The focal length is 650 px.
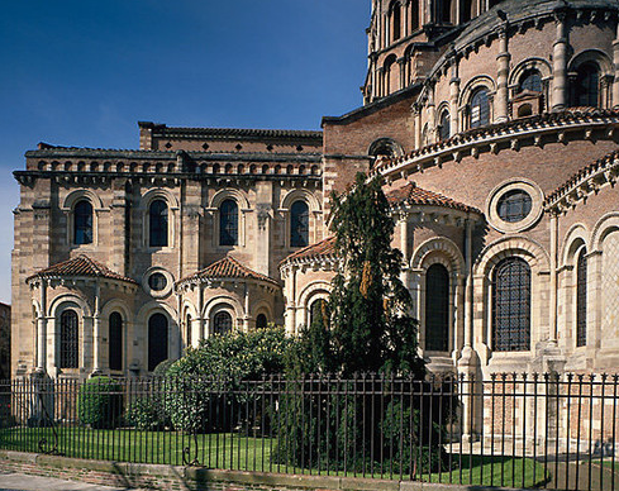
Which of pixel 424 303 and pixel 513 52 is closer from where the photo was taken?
pixel 424 303

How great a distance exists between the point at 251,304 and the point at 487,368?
12228 millimetres

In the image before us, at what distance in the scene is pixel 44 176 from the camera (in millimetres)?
31510

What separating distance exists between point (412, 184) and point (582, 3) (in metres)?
9.11

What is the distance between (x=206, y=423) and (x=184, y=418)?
1237 millimetres

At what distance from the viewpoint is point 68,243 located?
104ft

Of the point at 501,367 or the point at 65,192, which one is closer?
the point at 501,367

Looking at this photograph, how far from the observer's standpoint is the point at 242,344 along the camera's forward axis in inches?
833

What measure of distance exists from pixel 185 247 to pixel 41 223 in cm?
706

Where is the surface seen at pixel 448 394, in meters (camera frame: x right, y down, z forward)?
(2.10, 2.24, 9.93)

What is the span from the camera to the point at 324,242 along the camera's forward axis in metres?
25.6

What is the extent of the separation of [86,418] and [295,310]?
8813 millimetres

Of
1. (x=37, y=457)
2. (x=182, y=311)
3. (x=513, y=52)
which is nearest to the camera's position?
(x=37, y=457)

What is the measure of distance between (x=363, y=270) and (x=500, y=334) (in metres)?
9.03

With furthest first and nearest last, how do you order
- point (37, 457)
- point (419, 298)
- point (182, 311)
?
point (182, 311) > point (419, 298) > point (37, 457)

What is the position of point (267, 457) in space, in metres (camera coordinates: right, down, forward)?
(-0.90, 4.58, 14.15)

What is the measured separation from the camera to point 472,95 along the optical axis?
25.3 m

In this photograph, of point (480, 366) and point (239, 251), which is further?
point (239, 251)

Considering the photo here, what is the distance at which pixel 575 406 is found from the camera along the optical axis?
57.8 ft

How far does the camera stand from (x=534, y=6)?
23.7 meters

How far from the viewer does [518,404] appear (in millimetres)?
18907

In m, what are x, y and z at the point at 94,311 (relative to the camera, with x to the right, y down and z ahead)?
(-9.56, 2.95, 28.79)

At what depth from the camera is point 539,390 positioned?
18.4 meters
